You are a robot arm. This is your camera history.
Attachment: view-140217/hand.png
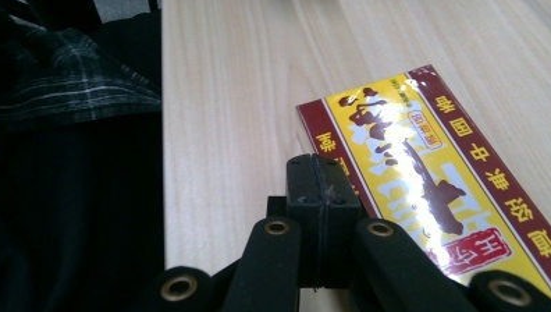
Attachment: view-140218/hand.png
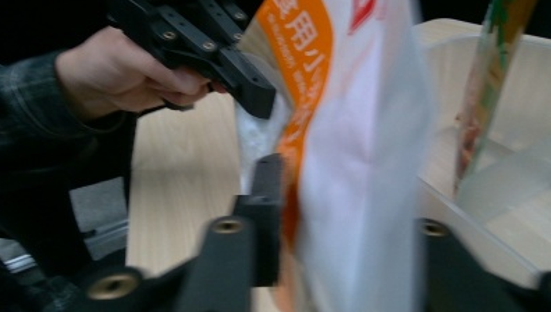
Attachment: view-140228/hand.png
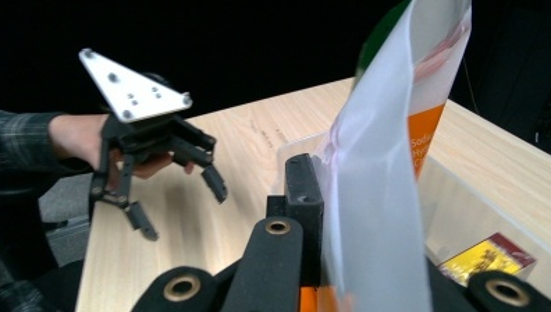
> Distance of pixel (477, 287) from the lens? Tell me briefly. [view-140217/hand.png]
Roughly 5.3 cm from the viewpoint.
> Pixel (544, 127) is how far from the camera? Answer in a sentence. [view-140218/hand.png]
Its depth is about 24.3 cm.
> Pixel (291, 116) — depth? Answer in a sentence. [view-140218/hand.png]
Pixel (291, 116) sits about 14.7 cm away.
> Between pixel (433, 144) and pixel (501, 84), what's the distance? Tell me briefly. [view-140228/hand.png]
roughly 101.5 cm
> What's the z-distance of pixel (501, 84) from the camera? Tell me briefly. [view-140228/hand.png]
Roughly 117.0 cm from the viewpoint.
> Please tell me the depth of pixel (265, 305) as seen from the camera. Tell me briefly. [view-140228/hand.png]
5.0 cm or so.
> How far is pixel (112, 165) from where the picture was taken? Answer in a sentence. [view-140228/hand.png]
That's 28.7 cm.
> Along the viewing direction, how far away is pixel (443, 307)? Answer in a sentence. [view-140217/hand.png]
That's 4.7 cm.
